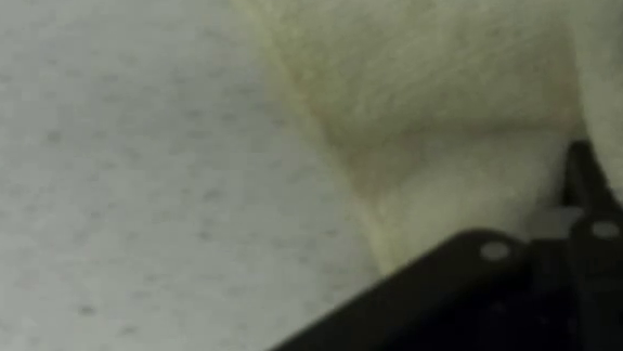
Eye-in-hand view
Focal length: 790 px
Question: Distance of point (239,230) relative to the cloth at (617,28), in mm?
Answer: About 88 millimetres.

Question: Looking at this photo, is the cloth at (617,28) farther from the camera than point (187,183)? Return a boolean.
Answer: False

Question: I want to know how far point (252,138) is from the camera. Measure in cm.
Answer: About 16.6 centimetres.

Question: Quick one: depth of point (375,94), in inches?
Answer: About 6.2 inches.

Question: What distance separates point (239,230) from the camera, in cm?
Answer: About 17.5 centimetres.

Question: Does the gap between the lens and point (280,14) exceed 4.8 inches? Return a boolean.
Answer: True

